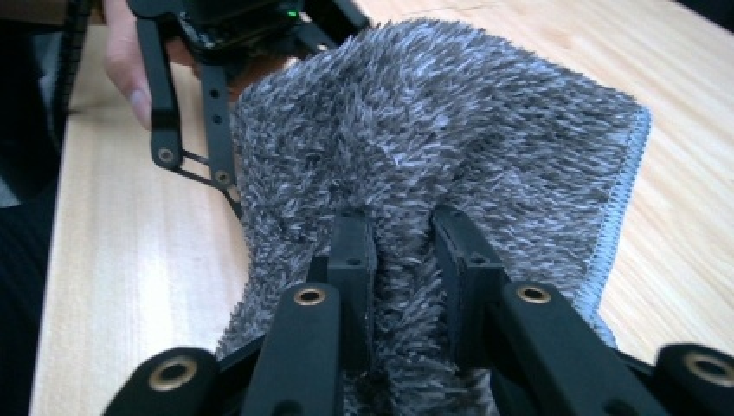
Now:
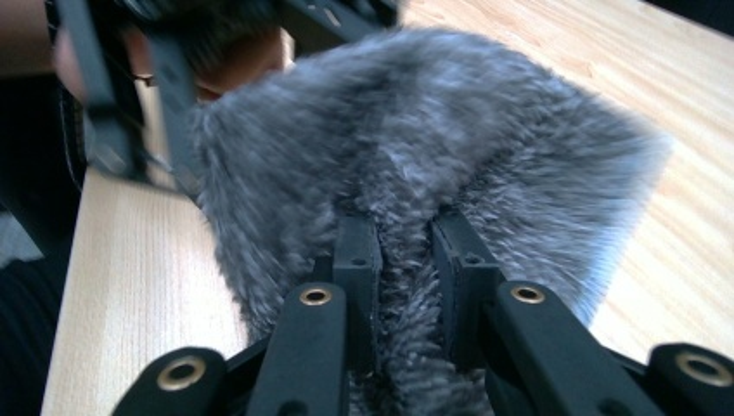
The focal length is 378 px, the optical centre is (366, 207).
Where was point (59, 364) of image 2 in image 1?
[51, 298]
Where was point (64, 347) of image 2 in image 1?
[55, 283]
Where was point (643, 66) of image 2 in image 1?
[618, 40]
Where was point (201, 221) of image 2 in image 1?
hidden
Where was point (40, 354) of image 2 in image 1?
[28, 294]
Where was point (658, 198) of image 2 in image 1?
hidden
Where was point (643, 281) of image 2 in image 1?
hidden
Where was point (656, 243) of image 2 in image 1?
hidden
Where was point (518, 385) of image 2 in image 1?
on the gripper
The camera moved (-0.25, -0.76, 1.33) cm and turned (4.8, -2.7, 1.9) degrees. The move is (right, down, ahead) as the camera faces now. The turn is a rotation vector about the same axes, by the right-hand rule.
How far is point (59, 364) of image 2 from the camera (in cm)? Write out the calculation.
In image 1: (51, 298)
Lens distortion: small
Without the rotation = (51, 298) rotated by (-4.8, 2.7, -1.9) degrees = (76, 338)
Parallax in y = 338 − 364 = -26 px
Pixels from centre = 338 − 207 = 131 px
Depth = (focal length × move down − pixels from centre × move ahead) / parallax = (378 × (-0.76) − 131 × 1.33) / (-26) = (-287.28 − 174.23) / (-26) = -461.51 / (-26) = 17.8 cm
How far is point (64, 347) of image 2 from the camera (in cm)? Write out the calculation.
In image 1: (55, 283)
Lens distortion: small
Without the rotation = (55, 283) rotated by (-4.8, 2.7, -1.9) degrees = (81, 323)
Parallax in y = 323 − 347 = -24 px
Pixels from centre = 323 − 207 = 116 px
Depth = (focal length × move down − pixels from centre × move ahead) / parallax = (378 × (-0.76) − 116 × 1.33) / (-24) = (-287.28 − 154.28) / (-24) = -441.56 / (-24) = 18.4 cm
